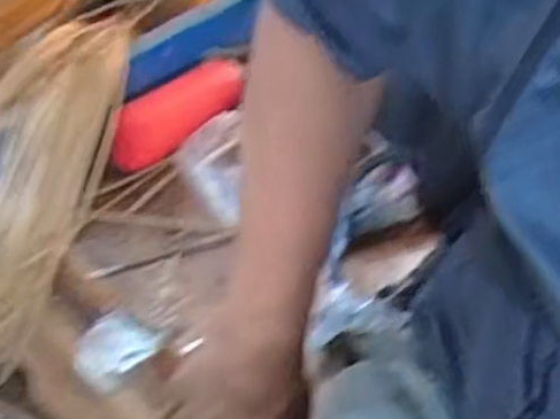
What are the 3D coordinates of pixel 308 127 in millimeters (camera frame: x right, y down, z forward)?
(13, -41, 430)

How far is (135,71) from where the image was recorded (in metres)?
0.720

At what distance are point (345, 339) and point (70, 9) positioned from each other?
0.467 metres

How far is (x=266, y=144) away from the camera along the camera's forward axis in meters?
0.442

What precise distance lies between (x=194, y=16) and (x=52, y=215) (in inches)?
9.25

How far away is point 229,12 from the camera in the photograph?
2.553ft

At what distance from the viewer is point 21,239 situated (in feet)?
2.140

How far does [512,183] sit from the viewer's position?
11.02 inches

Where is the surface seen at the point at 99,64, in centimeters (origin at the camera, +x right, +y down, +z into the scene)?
(-15.1, -12.0, 68.4)

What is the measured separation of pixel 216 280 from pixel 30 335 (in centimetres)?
19.4

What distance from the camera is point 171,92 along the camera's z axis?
75.6 cm

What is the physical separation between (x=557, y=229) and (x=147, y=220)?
1.462 feet

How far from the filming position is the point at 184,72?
0.766 metres

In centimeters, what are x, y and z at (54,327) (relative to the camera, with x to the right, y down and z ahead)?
(-20.0, 10.5, 72.1)

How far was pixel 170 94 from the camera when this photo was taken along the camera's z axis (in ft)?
2.480

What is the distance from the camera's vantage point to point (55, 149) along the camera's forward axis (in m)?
0.668
